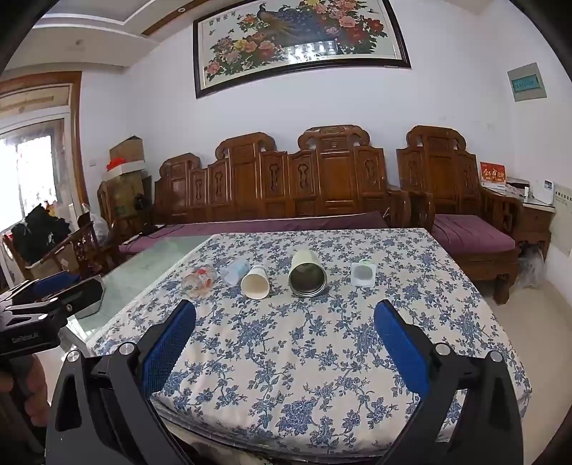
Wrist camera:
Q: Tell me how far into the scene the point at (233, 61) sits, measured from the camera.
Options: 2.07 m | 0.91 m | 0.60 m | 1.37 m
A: 1.37 m
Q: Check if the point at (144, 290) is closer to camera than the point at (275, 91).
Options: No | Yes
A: Yes
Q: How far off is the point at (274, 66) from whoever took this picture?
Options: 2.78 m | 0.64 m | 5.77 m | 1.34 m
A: 1.34 m
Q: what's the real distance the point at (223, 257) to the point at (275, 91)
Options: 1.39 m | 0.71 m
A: 1.39 m
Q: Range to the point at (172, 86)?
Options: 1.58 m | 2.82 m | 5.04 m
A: 1.58 m
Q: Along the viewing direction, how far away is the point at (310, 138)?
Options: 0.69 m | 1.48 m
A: 1.48 m
